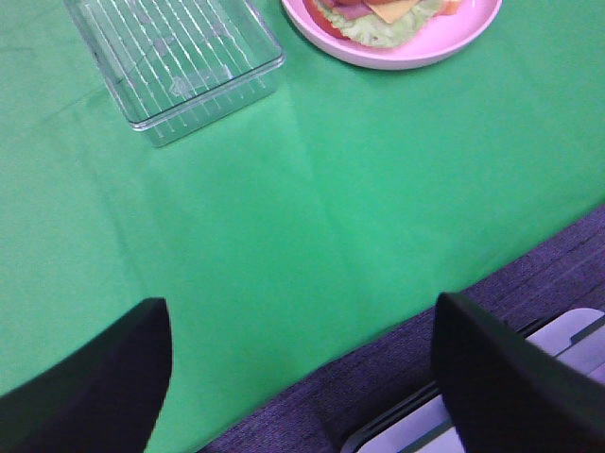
Tell me whether the plate seen at (446,35) sits left of the fingers. (Y/N)
N

How much reach is still needed along the approach axis to get level with the plate seen at (446,35)?
About 14.1 in

